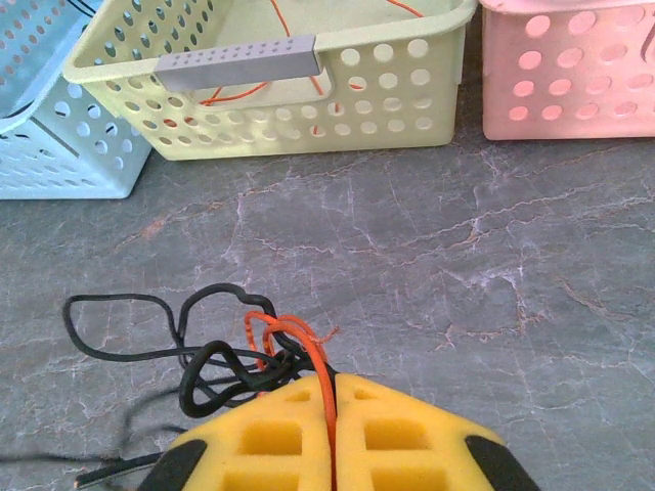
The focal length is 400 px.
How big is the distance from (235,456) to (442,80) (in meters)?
0.172

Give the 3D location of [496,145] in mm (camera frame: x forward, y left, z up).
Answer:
(218, -91, 53)

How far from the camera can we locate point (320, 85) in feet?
0.890

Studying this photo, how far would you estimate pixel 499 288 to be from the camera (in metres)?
0.181

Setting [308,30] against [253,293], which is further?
[308,30]

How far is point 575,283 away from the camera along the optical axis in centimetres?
17.3

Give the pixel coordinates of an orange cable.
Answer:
(308, 349)

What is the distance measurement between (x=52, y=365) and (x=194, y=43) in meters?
0.248

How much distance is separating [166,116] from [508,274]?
7.93 inches

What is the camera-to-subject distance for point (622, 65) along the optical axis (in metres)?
0.157

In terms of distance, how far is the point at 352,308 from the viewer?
0.640ft

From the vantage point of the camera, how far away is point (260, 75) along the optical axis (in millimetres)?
179

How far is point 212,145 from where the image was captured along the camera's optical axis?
0.252 m

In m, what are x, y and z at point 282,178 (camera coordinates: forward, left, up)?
(0.248, 0.030, 0.039)

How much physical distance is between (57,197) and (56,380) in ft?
0.446

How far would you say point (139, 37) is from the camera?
10.07 inches

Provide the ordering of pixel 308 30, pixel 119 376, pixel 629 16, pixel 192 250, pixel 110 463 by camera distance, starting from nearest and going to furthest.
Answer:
1. pixel 629 16
2. pixel 110 463
3. pixel 119 376
4. pixel 192 250
5. pixel 308 30

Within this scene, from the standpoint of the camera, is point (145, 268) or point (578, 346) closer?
point (578, 346)
